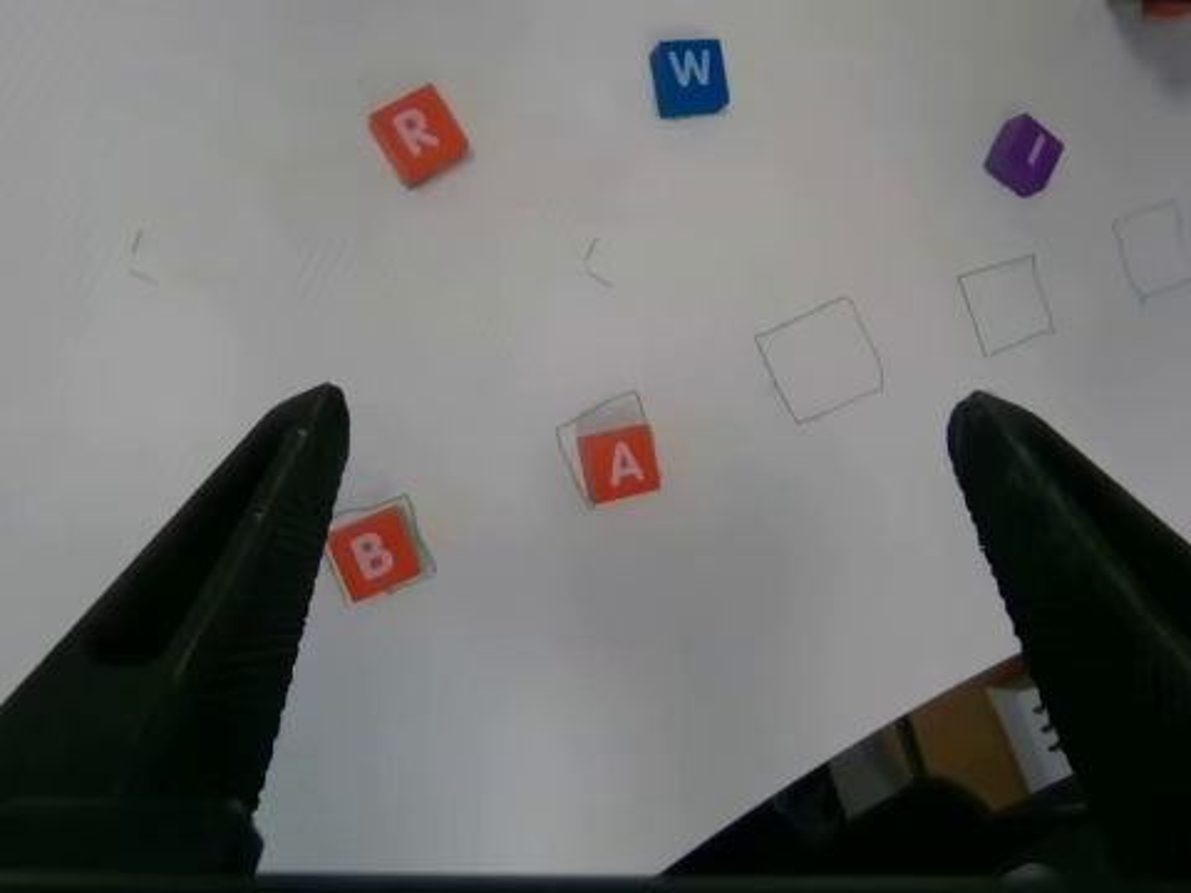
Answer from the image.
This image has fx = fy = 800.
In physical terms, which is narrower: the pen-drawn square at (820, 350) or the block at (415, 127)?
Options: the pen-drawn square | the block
the block
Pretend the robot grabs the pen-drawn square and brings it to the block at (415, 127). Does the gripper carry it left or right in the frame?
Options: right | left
left
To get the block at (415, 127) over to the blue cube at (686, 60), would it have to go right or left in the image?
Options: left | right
right
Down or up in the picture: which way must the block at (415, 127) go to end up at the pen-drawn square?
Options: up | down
down
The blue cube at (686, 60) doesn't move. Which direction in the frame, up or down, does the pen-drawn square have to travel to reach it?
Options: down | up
up
